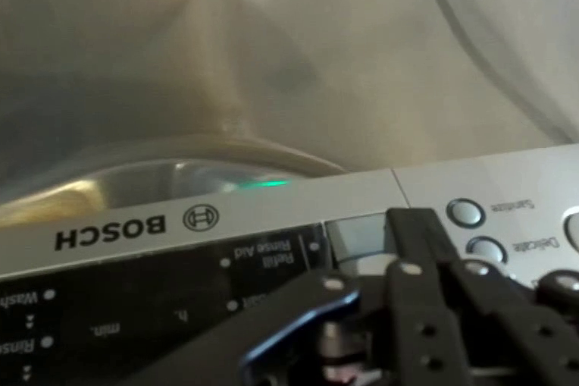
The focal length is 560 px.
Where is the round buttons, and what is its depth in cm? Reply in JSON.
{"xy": [466, 212], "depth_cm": 19.0}
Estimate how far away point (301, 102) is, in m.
0.265
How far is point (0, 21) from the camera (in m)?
0.320
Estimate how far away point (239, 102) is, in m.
0.264
